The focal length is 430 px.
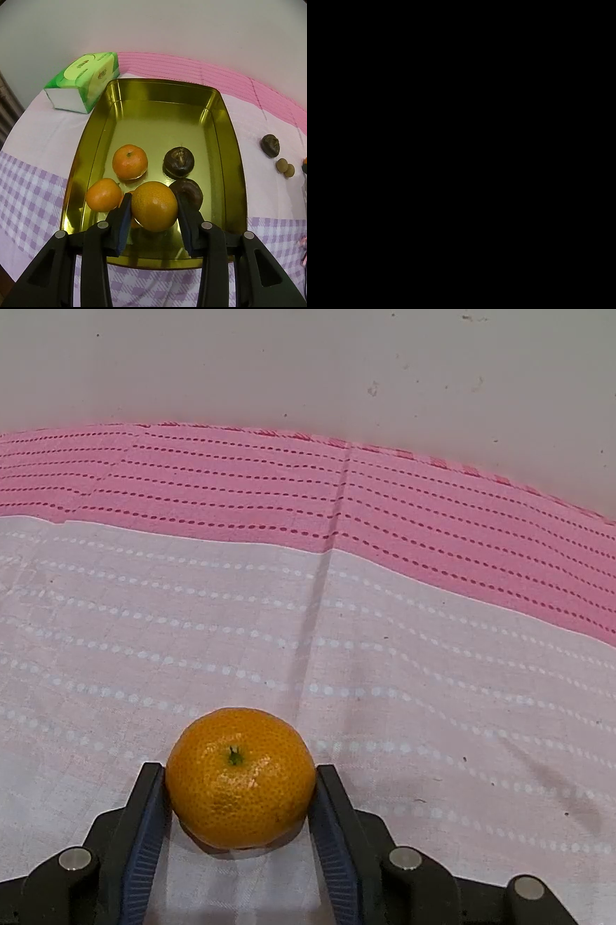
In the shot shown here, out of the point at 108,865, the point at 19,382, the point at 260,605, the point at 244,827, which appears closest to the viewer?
the point at 108,865

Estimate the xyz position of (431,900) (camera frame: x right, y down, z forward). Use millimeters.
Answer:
(24, 49, 63)

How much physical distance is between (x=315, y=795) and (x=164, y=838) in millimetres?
44

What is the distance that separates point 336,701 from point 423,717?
32 millimetres

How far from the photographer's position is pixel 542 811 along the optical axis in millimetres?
125

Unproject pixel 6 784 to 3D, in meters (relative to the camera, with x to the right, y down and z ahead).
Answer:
(-0.095, 0.052, 0.105)

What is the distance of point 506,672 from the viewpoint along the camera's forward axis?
0.558 ft

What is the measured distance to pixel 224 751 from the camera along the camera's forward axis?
9.8 cm

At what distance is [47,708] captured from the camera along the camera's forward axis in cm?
12.9

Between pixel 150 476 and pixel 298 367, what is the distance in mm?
135

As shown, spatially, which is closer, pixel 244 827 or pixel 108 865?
pixel 108 865

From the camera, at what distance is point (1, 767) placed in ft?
0.36

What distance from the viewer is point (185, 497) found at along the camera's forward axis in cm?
23.5

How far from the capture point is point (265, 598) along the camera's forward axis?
17.9 centimetres

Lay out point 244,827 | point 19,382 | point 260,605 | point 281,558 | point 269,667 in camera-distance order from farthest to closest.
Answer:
point 19,382, point 281,558, point 260,605, point 269,667, point 244,827

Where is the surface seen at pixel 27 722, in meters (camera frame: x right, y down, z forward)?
(-0.096, 0.035, 0.123)

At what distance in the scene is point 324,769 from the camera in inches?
4.37

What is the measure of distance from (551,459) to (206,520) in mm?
269

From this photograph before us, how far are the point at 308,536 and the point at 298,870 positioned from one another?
15.6 cm

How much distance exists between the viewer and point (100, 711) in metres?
0.13

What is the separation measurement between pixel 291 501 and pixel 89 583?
11.8 cm

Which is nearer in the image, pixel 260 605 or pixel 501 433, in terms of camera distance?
pixel 260 605

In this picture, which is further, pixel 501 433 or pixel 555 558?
pixel 501 433
